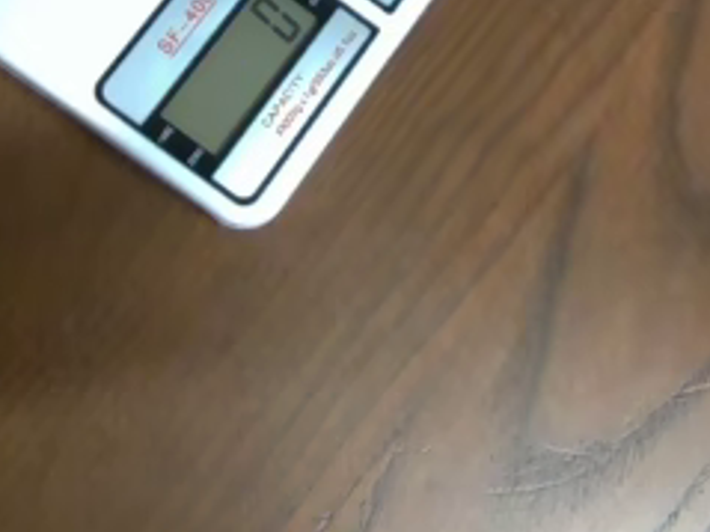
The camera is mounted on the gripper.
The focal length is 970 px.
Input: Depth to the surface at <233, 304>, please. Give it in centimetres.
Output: 28.4 cm
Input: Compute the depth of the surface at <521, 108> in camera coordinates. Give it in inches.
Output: 11.9 in
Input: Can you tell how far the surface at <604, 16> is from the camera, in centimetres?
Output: 30.9 cm
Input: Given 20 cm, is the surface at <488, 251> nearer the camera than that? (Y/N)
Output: N
